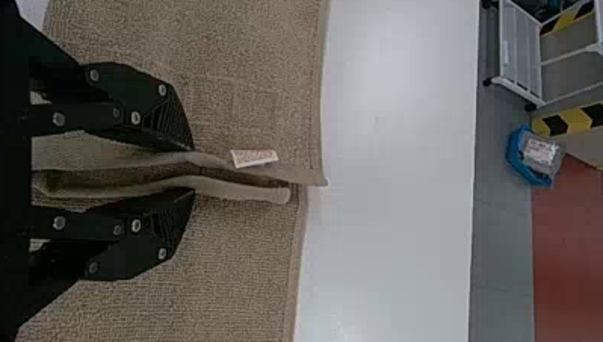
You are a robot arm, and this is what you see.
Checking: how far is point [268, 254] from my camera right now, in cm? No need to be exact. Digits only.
24
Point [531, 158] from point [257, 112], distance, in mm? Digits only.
1904
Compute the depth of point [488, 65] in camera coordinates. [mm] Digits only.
1798
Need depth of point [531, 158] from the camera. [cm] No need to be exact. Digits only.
169
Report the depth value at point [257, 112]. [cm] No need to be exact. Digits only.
25
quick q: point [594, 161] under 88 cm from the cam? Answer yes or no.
no
